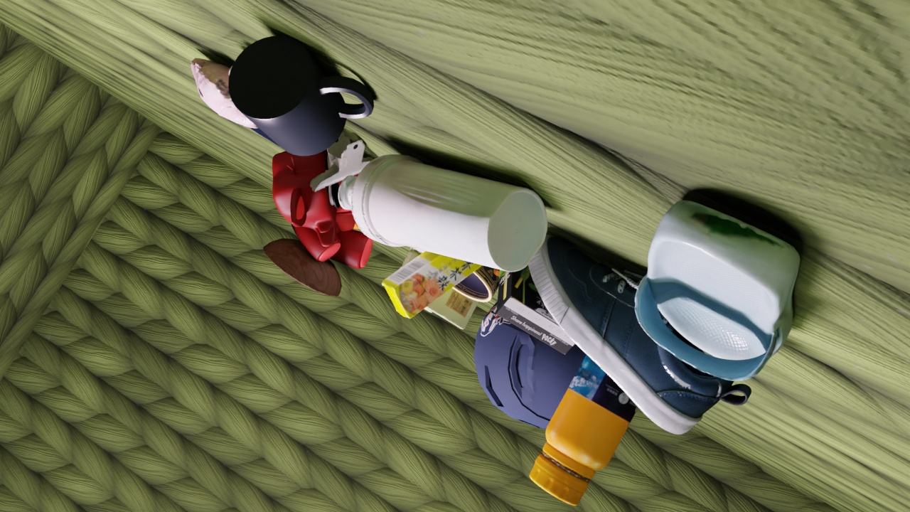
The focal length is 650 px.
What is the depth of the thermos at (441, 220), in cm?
62.5
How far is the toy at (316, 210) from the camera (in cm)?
82.5
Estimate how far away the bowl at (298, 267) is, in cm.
86.6
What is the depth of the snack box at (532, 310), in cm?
68.2
